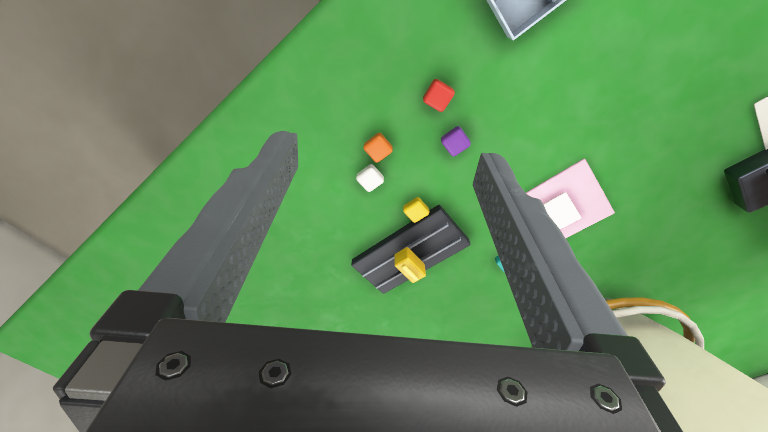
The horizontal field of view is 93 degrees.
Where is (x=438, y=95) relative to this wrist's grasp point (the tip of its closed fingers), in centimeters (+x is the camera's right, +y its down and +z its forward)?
(6.7, -12.7, 29.8)

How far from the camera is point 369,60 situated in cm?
45.9

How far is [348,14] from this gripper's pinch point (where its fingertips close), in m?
0.342

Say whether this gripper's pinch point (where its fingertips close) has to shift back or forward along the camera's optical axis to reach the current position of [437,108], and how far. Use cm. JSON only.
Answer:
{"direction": "forward", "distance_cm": 30.8}

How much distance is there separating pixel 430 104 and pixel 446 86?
2.9 cm

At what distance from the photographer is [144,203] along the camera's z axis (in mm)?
585

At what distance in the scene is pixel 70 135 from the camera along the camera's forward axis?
4.308 feet

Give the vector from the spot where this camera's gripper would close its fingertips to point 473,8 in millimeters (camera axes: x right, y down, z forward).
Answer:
(102, -215, 259)

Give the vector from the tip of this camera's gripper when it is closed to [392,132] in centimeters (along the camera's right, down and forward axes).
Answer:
(1.0, -9.1, 34.5)

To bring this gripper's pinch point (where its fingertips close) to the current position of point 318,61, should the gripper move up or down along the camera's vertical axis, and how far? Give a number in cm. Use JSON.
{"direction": "up", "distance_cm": 16.9}

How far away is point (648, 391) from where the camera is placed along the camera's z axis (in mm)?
72

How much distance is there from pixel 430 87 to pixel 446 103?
2.9 cm

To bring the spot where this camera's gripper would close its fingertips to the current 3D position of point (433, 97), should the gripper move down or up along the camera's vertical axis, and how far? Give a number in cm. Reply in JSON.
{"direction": "up", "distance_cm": 12.5}

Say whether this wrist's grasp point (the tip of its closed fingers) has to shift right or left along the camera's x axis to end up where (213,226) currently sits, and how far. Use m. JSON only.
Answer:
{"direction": "left", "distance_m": 0.048}

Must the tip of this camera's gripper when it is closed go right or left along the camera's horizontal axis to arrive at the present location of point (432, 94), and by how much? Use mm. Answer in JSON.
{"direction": "right", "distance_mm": 60}

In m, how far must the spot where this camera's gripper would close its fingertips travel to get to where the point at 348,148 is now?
0.371

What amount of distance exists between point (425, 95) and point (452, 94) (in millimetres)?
34

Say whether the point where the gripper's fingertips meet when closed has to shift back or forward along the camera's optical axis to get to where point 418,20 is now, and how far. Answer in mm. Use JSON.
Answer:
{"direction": "forward", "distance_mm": 267}

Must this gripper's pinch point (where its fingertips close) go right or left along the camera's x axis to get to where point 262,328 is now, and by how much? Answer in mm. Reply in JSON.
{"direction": "left", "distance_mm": 23}

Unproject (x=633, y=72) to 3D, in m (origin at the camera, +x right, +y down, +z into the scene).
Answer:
(0.314, -0.181, 0.462)
